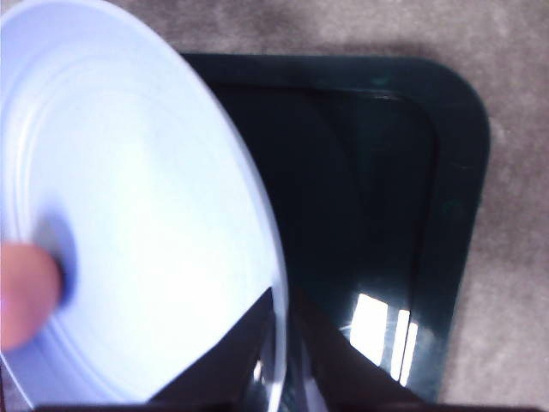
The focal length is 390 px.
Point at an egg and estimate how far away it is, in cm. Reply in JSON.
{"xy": [29, 272], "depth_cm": 18.4}
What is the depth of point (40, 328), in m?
0.194
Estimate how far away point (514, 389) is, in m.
0.117
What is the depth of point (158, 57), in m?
0.126
